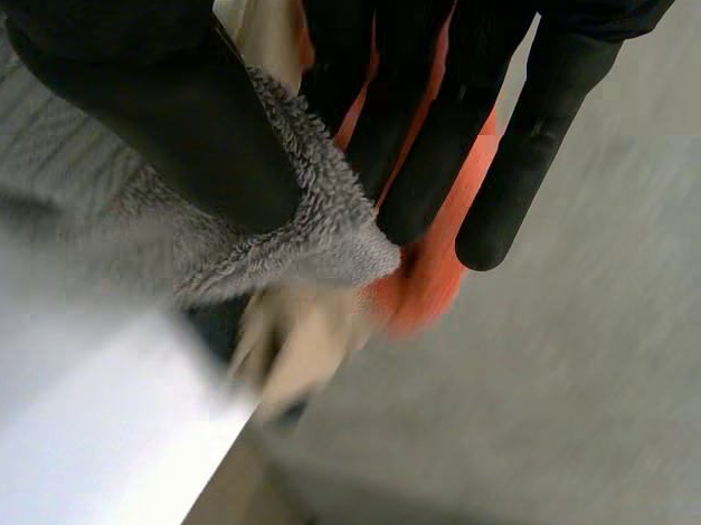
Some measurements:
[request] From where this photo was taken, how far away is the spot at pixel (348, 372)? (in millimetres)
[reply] 972 mm from the camera.
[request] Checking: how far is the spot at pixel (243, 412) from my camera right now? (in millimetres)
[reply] I'd say 277 mm.
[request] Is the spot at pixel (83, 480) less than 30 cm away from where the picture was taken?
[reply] yes
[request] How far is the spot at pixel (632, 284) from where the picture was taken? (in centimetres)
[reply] Roughly 66.3 cm from the viewpoint.
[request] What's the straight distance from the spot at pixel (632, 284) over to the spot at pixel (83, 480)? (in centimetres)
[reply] Just about 72.2 cm.
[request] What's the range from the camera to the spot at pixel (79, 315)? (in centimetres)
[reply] 19.3 cm, roughly.
